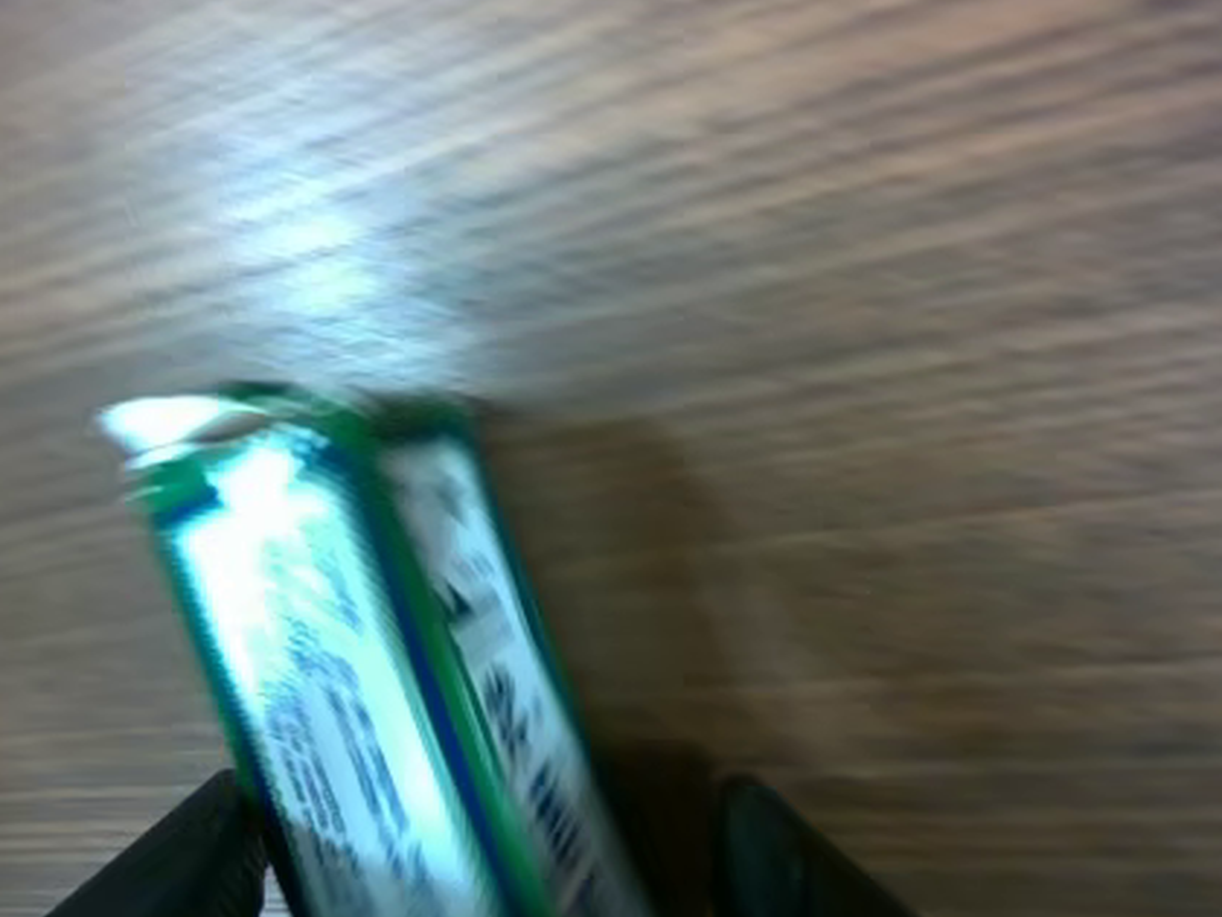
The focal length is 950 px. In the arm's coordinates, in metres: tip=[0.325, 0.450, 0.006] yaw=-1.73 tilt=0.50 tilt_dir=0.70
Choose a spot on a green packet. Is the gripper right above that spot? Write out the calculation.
Green packet: at (312, 496)
Where the gripper would land: (486, 815)
Offset right in the image ≈ -0.009 m
Offset up in the image ≈ 0.034 m
Image right, in the arm's axes = (cos(yaw), sin(yaw)) = (cos(-1.73), sin(-1.73)) = (-0.159, -0.987)
Image up, in the arm's axes = (-sin(yaw), cos(yaw)) = (0.987, -0.159)
Move = offset right * image right + offset up * image up = -0.009 * (-0.159, -0.987) + 0.034 * (0.987, -0.159) = (0.035, 0.003) m
Target = tip + move = (0.325, 0.450) + (0.035, 0.003) = (0.360, 0.453) m
Length of the move = sqrt(0.035^2 + 0.003^2) = 0.035 m
Lined up (within 0.02 m)? 0.035 >= 0.02, so no
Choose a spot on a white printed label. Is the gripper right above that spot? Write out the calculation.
White printed label: at (274, 554)
Where the gripper would land: (486, 815)
Offset right in the image ≈ -0.012 m
Offset up in the image ≈ 0.029 m
Image right, in the arm's axes = (cos(yaw), sin(yaw)) = (cos(-1.73), sin(-1.73)) = (-0.159, -0.987)
Image up, in the arm's axes = (-sin(yaw), cos(yaw)) = (0.987, -0.159)
Move = offset right * image right + offset up * image up = -0.012 * (-0.159, -0.987) + 0.029 * (0.987, -0.159) = (0.031, 0.007) m
Target = tip + move = (0.325, 0.450) + (0.031, 0.007) = (0.356, 0.457) m
Length of the move = sqrt(0.031^2 + 0.007^2) = 0.032 m
Lined up (within 0.02 m)? 0.032 >= 0.02, so no
